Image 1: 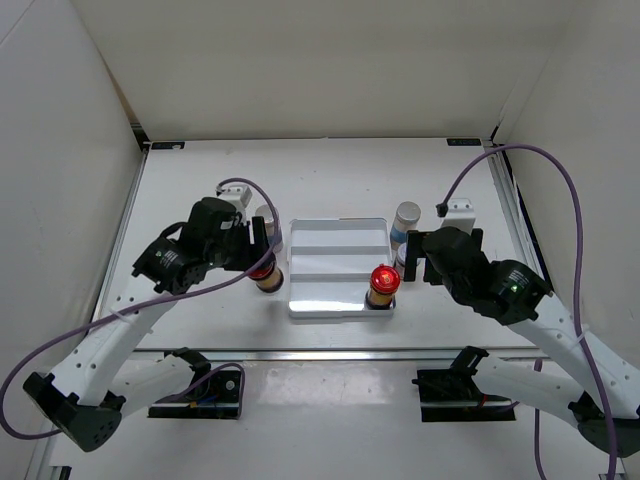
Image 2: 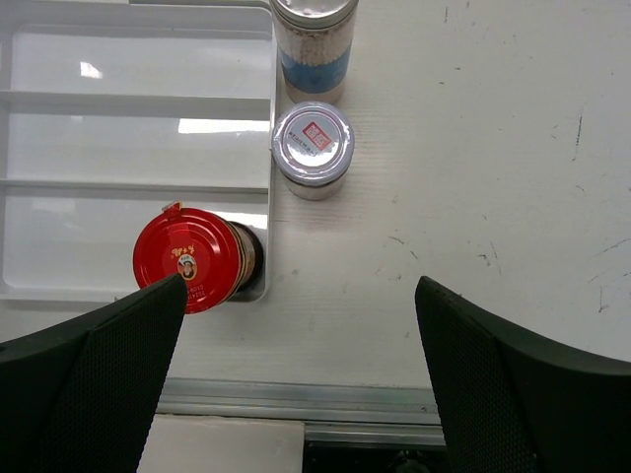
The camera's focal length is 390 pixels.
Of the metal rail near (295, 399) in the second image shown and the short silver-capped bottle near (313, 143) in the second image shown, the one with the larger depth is the metal rail.
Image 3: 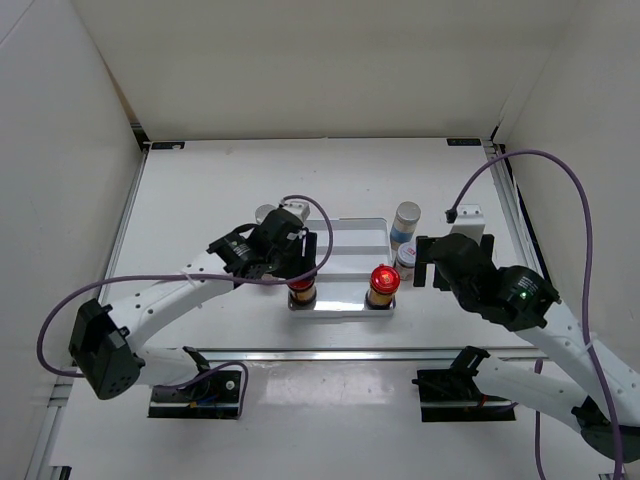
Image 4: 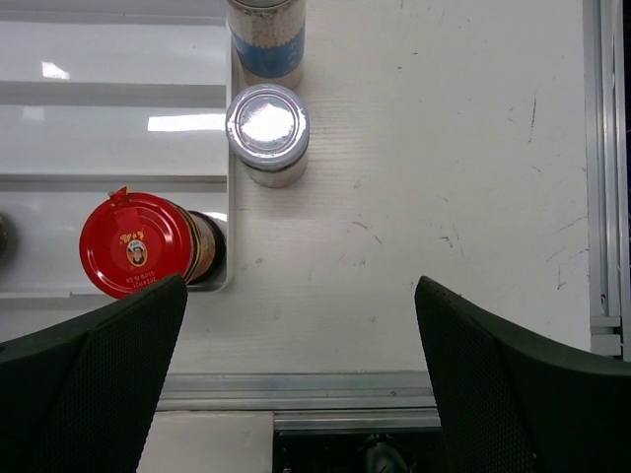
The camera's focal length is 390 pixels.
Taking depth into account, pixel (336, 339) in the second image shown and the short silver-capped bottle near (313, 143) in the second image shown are 19.0 centimeters apart.
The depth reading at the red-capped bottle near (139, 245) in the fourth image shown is 22.7 centimeters.
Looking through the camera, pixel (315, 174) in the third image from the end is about 28.2 centimeters away.
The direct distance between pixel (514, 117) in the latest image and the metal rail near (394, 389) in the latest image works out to 29.5 centimeters.
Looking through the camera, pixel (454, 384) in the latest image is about 10.9 centimeters away.
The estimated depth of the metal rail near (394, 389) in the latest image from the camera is 37.6 centimeters.
